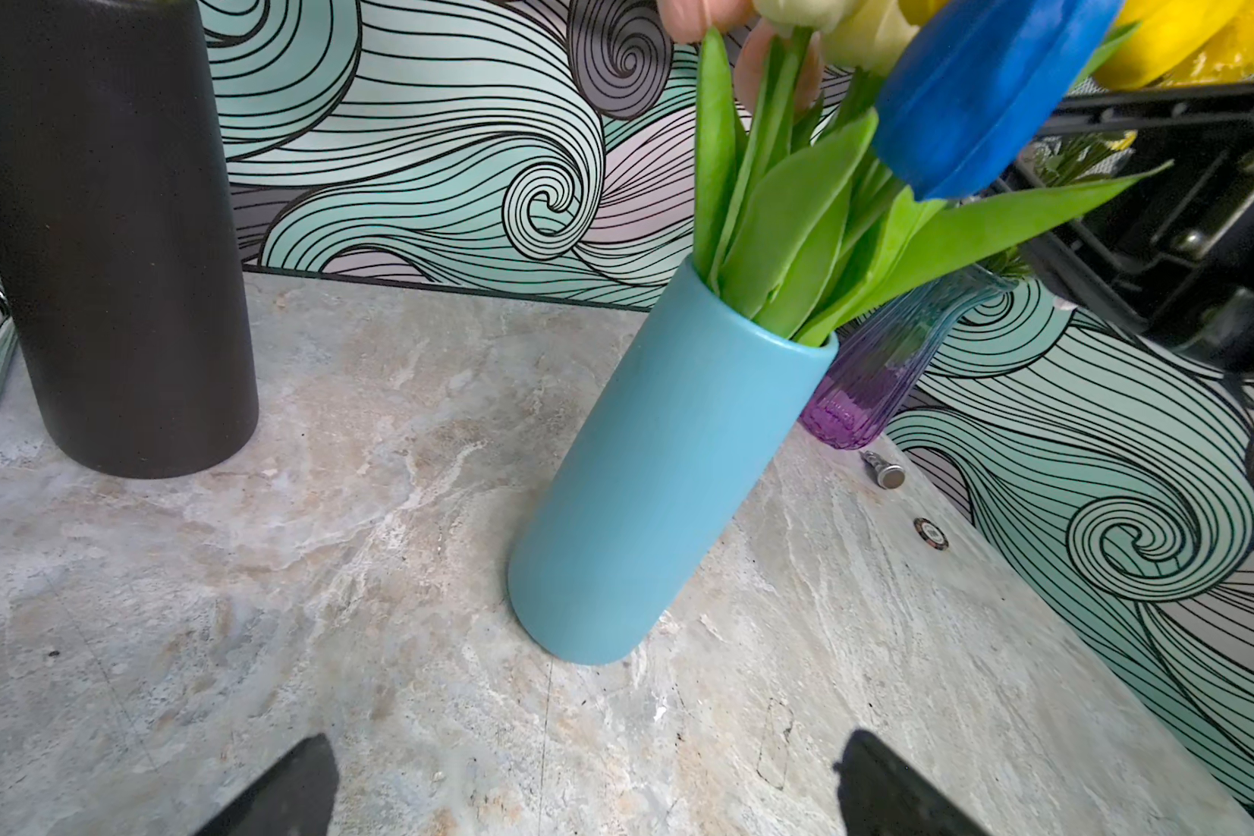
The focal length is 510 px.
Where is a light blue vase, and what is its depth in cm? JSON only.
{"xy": [709, 388], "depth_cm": 19.9}
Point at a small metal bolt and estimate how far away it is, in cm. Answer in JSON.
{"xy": [886, 471], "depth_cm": 60.0}
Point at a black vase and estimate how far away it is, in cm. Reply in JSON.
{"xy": [77, 76], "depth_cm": 17.8}
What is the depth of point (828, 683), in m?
0.385
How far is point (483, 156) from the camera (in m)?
0.505
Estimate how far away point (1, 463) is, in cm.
27.4
